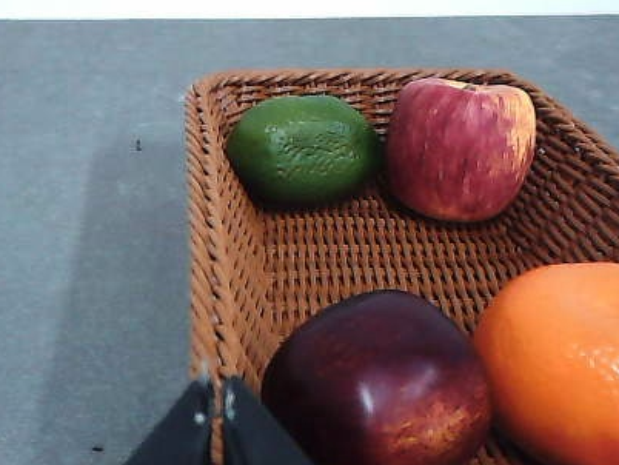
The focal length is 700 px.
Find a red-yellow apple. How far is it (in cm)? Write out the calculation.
Position in the image: (461, 139)
Opposite edges: (387, 143), (531, 158)
Size in the image = √((531 - 387)² + (158 - 143)²) = 145 px
Real size ≈ 6.8 cm
Distance = focal length × real size / size in the image = 700 × 6.8 / 145 = 32.8 cm
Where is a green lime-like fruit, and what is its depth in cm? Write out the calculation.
Position in the image: (297, 148)
Opposite edges: (304, 96), (304, 204)
Size in the image = 204 - 96 = 108 px
Real size ≈ 5.7 cm
Distance = focal length × real size / size in the image = 700 × 5.7 / 108 = 36.9 cm
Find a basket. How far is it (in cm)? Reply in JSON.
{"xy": [267, 267], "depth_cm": 33.5}
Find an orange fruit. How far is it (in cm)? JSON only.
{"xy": [584, 344], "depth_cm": 21.1}
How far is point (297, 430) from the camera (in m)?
0.206
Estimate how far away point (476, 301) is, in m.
0.317
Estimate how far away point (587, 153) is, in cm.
33.0
